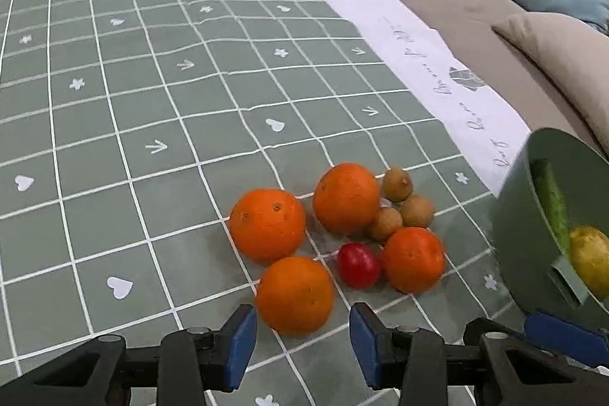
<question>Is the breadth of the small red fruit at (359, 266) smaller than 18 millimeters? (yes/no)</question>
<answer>No</answer>
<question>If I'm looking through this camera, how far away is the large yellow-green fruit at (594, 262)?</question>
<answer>270 millimeters</answer>
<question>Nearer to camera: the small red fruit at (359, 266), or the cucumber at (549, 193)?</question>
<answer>The small red fruit</answer>
